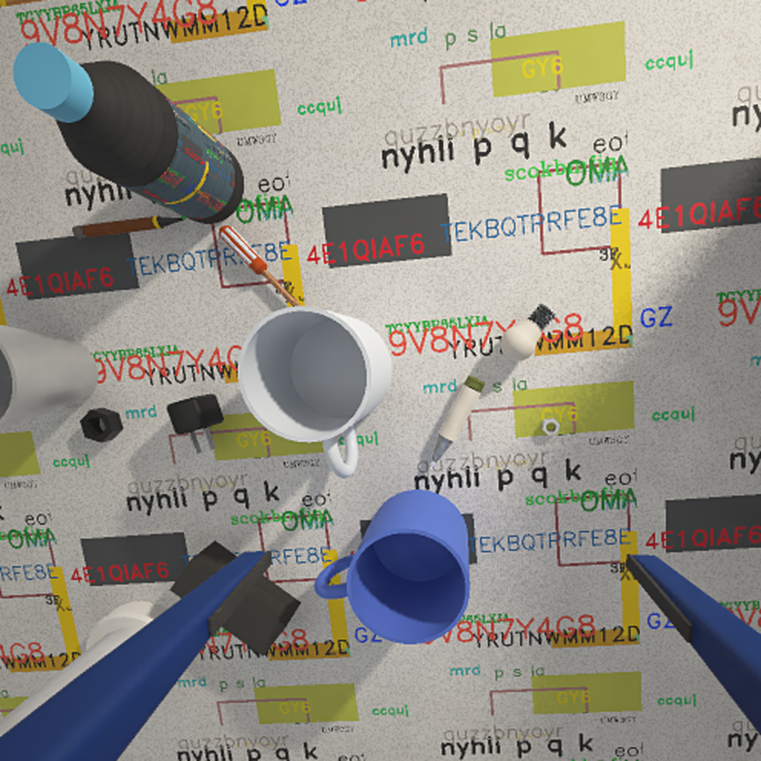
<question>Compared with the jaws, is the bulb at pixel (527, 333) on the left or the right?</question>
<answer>right</answer>
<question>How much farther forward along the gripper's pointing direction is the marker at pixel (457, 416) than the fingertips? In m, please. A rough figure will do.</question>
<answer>0.23</answer>
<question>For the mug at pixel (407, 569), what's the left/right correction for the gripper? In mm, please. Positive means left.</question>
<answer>+35</answer>
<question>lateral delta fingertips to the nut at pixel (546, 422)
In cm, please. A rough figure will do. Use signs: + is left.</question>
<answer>-8</answer>
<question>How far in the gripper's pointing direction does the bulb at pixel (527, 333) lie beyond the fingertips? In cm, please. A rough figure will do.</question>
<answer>22</answer>
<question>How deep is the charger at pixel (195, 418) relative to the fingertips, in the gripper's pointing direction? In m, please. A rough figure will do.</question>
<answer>0.21</answer>
